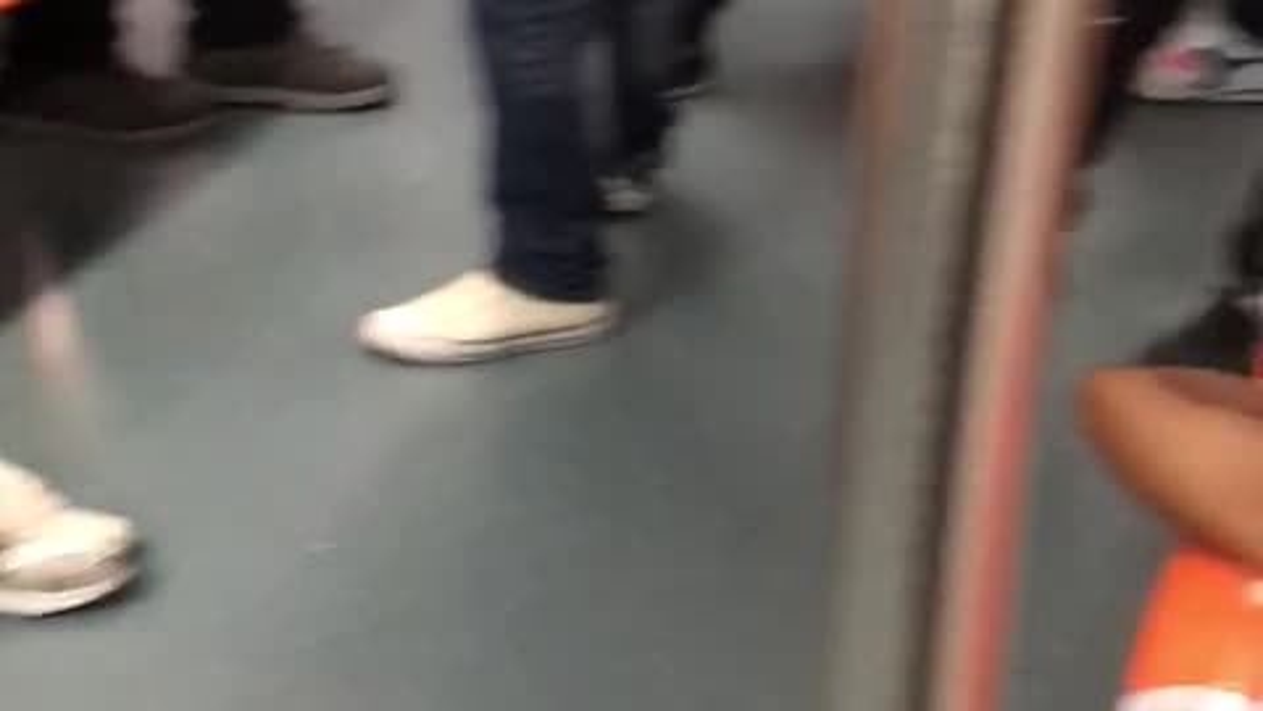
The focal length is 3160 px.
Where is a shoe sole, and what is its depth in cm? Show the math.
Location: (493, 346)
Edges: (364, 346), (611, 330)
Size in the image = √((611 - 364)² + (346 - 330)²) = 248 px
Real size ≈ 27.1 cm
Depth = focal length · real size / size in the image = 3160 · 27.1 / 248 = 345.3 cm
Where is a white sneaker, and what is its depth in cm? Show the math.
Location: (480, 322)
Edges: (361, 330), (614, 317)
Size in the image = √((614 - 361)² + (330 - 317)²) = 253 px
Real size ≈ 27.7 cm
Depth = focal length · real size / size in the image = 3160 · 27.7 / 253 = 346.0 cm
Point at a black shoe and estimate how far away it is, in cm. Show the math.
Location: (293, 77)
Edges: (190, 69), (390, 82)
Size in the image = √((390 - 190)² + (82 - 69)²) = 200 px
Real size ≈ 25.7 cm
Depth = focal length · real size / size in the image = 3160 · 25.7 / 200 = 406.1 cm
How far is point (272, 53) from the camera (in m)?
4.068
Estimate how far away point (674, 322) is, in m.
3.537
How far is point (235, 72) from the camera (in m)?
4.075
